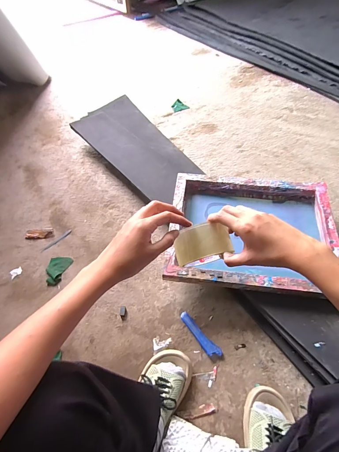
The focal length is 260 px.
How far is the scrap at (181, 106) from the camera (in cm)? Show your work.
Edges: (177, 99), (189, 108)
True size across the line of sight ≈ 7.0 cm
Size in pixels = √((189 - 177)² + (108 - 99)²) = 15 px
Depth = focal length · true size / size in pixels = 260 · 7.0 / 15 = 121.3 cm
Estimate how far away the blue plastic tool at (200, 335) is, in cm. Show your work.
Edges: (180, 314), (222, 358)
True size across the line of sight ≈ 15.3 cm
Size in pixels = √((222 - 180)² + (358 - 314)²) = 61 px
Depth = focal length · true size / size in pixels = 260 · 15.3 / 61 = 65.2 cm
